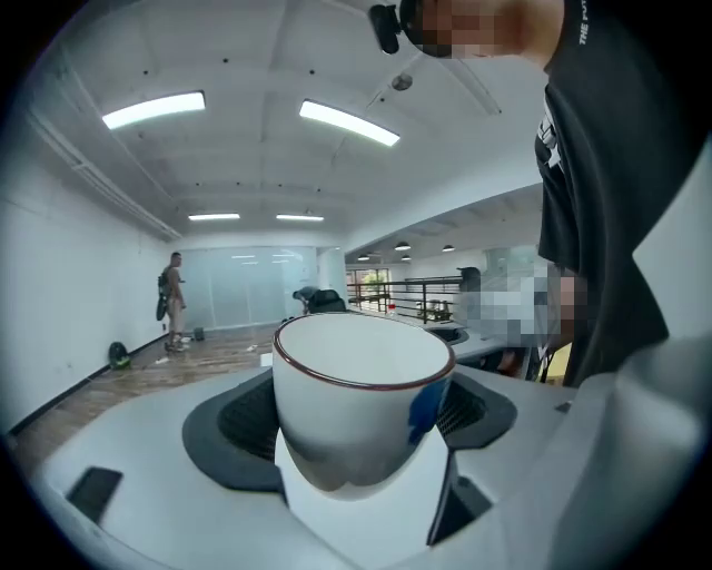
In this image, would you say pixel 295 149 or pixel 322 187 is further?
pixel 322 187

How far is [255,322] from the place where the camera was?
4.429m

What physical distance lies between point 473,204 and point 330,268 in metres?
4.636

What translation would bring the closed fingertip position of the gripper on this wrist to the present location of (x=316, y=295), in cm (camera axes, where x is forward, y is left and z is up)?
(186.0, 49.4, -8.0)

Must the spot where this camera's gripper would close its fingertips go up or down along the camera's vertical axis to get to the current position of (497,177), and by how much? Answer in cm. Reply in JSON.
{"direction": "up", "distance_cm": 154.6}

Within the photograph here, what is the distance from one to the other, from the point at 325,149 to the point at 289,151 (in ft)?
2.365

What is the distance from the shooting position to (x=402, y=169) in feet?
10.331

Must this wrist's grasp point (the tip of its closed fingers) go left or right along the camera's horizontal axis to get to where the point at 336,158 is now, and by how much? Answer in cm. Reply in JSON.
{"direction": "left", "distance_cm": 45.4}

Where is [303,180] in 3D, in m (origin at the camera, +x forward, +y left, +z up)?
(3.836, 1.396, 2.676)

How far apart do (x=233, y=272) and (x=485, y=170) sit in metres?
6.078

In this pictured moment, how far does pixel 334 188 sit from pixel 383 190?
1445mm

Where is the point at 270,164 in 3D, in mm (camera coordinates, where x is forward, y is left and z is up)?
(2984, 1889, 2635)

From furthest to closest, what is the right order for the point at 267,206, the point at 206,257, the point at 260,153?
the point at 267,206 > the point at 206,257 > the point at 260,153

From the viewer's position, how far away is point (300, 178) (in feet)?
12.208

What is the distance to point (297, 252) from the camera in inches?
206.14

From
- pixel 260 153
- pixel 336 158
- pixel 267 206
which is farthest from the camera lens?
pixel 267 206

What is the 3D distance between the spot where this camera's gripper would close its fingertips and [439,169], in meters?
3.433

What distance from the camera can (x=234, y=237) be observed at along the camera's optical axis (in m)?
4.238

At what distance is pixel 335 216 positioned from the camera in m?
5.768

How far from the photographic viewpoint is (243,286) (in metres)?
4.320

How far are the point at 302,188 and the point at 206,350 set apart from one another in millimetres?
4494

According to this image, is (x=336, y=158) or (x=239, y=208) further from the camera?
(x=239, y=208)

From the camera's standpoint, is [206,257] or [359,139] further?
[206,257]

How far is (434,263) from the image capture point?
5744 millimetres

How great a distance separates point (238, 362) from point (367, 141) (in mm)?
4437

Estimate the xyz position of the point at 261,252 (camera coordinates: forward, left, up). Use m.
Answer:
(4.660, 2.887, 0.979)

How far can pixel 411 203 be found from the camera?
3.146m
